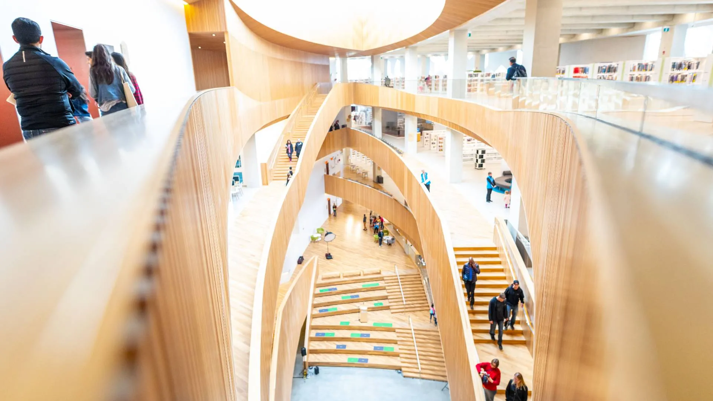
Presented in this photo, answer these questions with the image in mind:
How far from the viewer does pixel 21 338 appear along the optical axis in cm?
51

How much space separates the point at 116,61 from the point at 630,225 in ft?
15.6

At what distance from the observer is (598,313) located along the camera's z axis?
1.96m

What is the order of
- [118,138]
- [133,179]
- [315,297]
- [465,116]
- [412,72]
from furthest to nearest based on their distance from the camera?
[412,72] → [315,297] → [465,116] → [118,138] → [133,179]

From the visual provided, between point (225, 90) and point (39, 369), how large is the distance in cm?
833

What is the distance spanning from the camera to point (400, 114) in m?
40.8

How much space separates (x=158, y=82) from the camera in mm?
10055

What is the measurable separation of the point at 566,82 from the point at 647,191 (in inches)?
205

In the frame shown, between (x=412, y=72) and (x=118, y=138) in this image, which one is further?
(x=412, y=72)

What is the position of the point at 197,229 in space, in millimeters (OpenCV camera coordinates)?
(-976, 179, 2547)

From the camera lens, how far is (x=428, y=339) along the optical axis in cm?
1645

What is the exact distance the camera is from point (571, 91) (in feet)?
21.2

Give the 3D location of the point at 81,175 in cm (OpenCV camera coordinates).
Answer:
(-81, -8, 123)

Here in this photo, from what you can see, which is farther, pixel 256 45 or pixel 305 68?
pixel 305 68

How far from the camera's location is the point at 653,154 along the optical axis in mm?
3104

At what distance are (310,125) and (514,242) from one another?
996 centimetres

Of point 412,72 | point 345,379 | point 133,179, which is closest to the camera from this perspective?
point 133,179

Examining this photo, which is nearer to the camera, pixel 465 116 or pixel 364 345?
pixel 465 116

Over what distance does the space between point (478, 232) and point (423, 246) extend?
2093mm

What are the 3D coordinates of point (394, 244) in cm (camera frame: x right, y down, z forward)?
(221, 258, 2430)

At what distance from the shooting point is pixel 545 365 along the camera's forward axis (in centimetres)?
447

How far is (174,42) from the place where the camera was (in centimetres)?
1121

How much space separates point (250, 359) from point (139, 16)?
749cm
